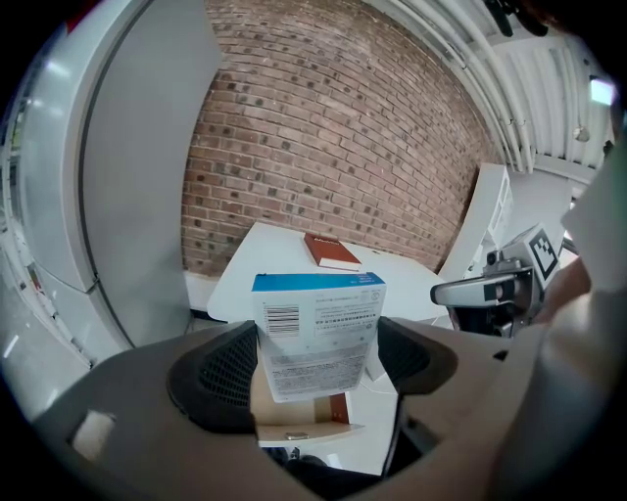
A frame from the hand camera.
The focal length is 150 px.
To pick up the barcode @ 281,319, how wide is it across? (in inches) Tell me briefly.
The barcode @ 281,319 is approximately 0.7 in in width.

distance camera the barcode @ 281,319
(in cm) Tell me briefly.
The barcode @ 281,319 sits 7.9 cm from the camera.

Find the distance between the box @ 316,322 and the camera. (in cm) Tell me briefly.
Measured from the camera, the box @ 316,322 is 8.2 cm away.

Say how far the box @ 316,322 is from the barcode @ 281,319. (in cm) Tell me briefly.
The segment joining the box @ 316,322 and the barcode @ 281,319 has a length of 2.1 cm.

